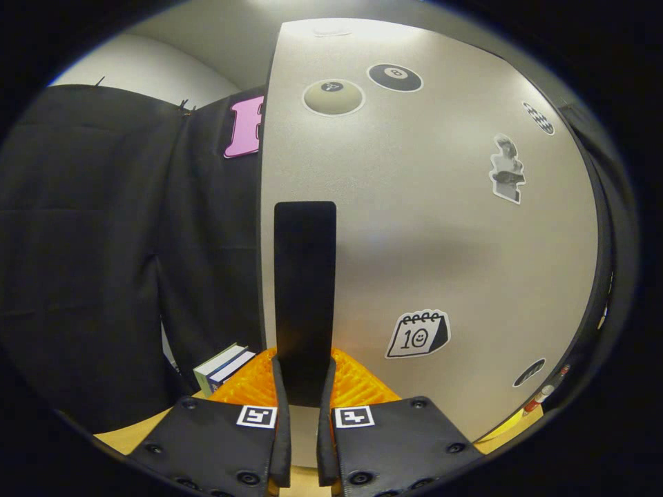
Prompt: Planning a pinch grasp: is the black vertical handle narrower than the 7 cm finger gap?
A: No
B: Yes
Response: B: Yes

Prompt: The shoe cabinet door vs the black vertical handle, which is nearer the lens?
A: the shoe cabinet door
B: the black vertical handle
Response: B: the black vertical handle

